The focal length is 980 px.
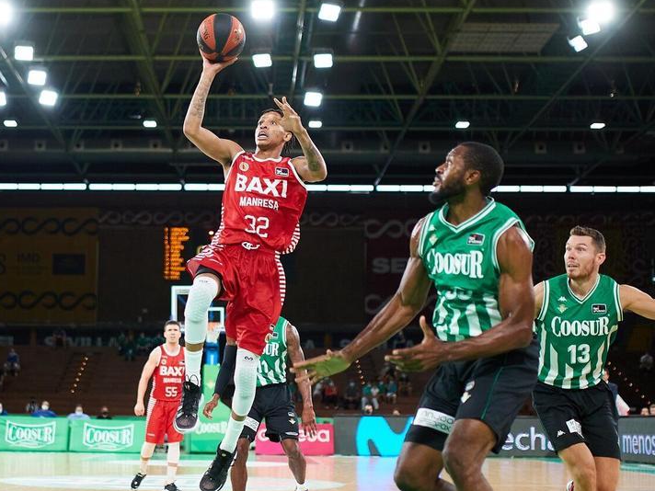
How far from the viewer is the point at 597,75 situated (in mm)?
31405

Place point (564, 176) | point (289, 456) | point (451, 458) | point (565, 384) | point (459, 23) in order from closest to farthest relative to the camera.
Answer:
point (451, 458) < point (565, 384) < point (289, 456) < point (459, 23) < point (564, 176)

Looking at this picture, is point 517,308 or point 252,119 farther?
point 252,119

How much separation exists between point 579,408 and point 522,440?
17599mm

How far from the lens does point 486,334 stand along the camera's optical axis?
5.02m

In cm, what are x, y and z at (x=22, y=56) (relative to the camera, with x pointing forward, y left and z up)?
(2392, 760, 472)

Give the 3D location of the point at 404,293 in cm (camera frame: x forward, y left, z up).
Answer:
(561, -43, -27)

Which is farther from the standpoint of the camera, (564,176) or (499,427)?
(564,176)

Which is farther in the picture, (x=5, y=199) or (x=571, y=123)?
(x=5, y=199)

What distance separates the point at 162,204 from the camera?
4259 centimetres

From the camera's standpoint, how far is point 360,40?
27.4m

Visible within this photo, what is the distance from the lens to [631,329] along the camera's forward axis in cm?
4189

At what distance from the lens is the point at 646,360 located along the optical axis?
129 feet

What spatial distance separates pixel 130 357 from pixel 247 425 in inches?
1198

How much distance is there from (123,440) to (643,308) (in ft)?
63.3

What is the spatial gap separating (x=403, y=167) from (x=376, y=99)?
36.6 feet

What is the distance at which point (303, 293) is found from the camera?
41188 mm

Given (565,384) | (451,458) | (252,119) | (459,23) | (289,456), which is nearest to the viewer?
(451,458)

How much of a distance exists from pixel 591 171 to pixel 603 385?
3431 centimetres

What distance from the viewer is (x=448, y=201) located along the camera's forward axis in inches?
216

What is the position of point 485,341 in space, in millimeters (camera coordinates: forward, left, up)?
(4968, -788, -482)

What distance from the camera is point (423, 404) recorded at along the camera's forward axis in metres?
5.48

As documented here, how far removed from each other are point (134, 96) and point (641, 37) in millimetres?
14411
